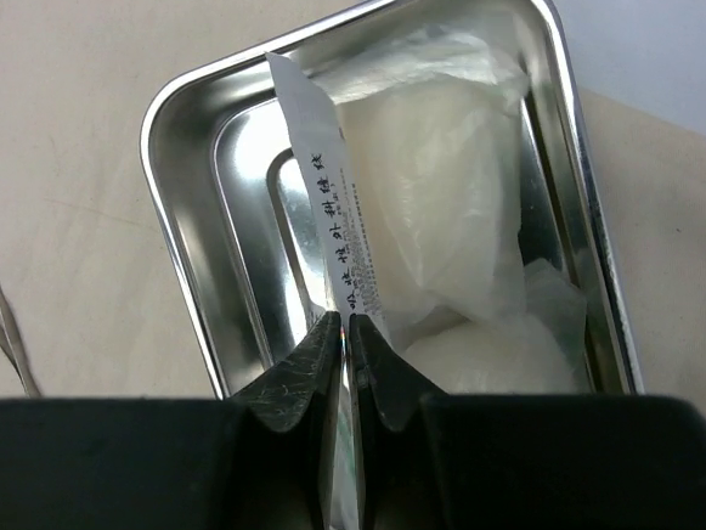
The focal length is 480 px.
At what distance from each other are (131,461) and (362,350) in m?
0.079

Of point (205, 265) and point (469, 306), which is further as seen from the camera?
point (205, 265)

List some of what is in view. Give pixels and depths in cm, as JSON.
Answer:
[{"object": "flat printed packet", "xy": [321, 208], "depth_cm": 13.2}]

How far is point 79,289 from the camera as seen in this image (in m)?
0.252

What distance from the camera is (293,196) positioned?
0.220 meters

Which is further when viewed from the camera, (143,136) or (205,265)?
(205,265)

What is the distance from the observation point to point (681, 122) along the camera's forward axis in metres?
0.185

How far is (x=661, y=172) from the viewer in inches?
7.41

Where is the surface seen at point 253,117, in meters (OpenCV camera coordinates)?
(-0.046, -0.068, 0.218)

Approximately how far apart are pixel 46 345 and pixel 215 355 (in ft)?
0.431

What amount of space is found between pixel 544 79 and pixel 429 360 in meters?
0.114

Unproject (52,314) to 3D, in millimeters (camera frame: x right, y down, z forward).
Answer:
(-165, 27, 258)

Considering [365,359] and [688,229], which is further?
[688,229]

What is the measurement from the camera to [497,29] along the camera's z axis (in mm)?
168

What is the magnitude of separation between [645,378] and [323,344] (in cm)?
16.1

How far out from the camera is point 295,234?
22.3 cm

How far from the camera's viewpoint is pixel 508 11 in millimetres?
162

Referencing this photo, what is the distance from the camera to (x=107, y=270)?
247 millimetres
